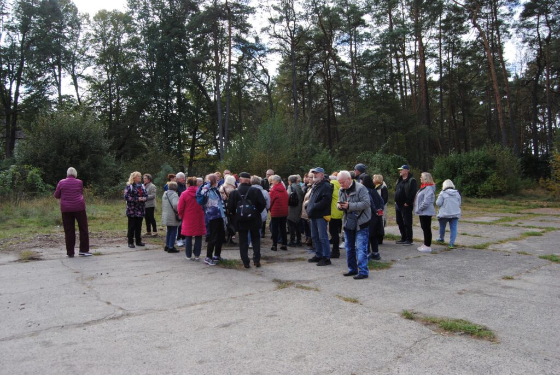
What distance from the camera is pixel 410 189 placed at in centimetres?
880

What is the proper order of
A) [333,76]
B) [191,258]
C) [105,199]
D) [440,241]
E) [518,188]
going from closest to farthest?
[191,258], [440,241], [105,199], [518,188], [333,76]

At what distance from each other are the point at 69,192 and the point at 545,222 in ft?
51.0

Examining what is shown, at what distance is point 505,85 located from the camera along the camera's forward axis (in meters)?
30.1

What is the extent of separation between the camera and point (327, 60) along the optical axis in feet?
122

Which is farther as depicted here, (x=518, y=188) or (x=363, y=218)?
(x=518, y=188)

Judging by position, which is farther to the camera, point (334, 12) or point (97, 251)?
point (334, 12)

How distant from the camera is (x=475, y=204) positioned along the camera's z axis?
22906 mm

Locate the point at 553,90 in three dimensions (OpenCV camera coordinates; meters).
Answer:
(25.51, -9.06, 35.78)

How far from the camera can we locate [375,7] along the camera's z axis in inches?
1273

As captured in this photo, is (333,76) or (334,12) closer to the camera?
(334,12)

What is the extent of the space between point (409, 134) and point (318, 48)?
11460 mm

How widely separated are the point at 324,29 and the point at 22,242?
30.8m

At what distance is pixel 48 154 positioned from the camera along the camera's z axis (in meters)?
23.0

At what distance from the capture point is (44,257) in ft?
27.2

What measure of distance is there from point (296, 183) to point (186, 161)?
31.1m

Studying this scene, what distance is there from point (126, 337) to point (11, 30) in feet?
130

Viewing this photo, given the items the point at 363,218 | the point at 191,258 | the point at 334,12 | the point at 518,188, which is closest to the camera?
the point at 363,218

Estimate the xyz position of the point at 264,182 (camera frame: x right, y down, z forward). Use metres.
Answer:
(-0.44, -0.14, 11.15)

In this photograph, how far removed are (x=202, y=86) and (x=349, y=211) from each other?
120 ft

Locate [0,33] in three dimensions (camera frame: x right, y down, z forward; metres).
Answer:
(-24.11, -13.30, 33.09)

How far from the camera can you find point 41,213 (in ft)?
47.6

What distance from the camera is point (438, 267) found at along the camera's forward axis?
23.0 ft
